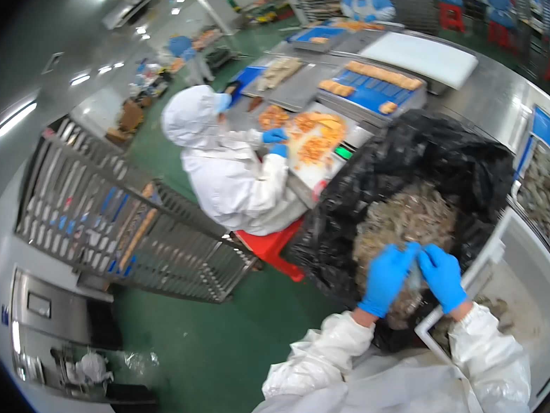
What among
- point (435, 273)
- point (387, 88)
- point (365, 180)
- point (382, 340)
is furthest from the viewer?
point (387, 88)

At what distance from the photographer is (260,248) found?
116.7cm

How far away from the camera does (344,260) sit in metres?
0.534

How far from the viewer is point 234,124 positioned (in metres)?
1.418

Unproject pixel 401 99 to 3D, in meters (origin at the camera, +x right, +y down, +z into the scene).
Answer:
(0.526, -0.454, 0.713)

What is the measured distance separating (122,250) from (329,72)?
1524 mm

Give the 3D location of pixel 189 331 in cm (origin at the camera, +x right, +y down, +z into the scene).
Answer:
(-95.7, 136.7, 195.3)

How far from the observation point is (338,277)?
499mm

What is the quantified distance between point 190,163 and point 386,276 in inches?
29.04

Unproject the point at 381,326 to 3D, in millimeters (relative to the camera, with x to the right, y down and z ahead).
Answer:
(236, 275, 392)

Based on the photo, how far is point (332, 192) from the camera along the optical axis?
1.939ft

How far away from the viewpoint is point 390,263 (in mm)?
326

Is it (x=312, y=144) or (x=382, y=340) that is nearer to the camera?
(x=382, y=340)

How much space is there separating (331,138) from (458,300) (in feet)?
2.586

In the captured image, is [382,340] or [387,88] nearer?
[382,340]

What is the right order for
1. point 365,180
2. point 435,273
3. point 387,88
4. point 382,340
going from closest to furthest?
point 435,273 < point 382,340 < point 365,180 < point 387,88

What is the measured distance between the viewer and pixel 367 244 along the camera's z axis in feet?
1.823

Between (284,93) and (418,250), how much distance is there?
1285 mm

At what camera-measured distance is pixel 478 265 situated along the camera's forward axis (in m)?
0.301

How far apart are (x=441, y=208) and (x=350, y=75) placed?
33.35 inches

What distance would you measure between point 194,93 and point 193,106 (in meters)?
0.045

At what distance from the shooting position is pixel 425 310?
350mm

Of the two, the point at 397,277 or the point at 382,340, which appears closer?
the point at 397,277
